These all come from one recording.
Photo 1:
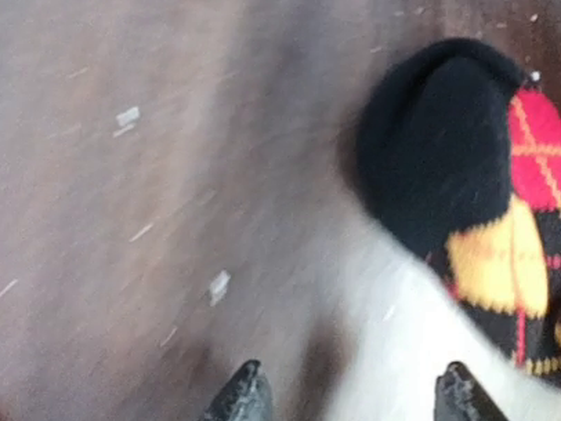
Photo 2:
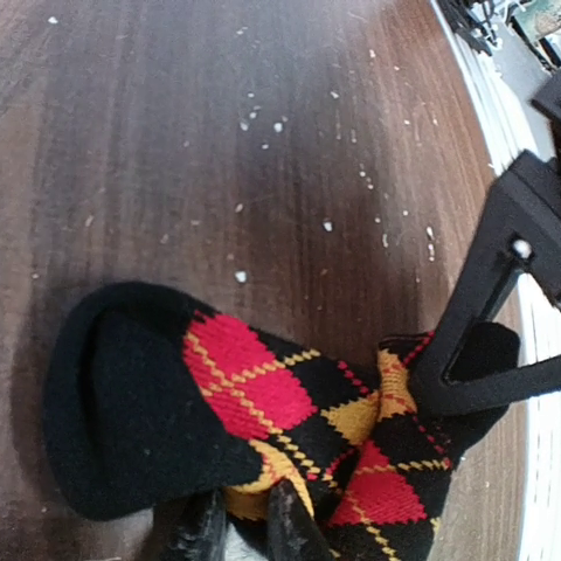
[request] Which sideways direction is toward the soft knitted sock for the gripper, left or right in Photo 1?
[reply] right
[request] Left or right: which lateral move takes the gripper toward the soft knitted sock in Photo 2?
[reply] left
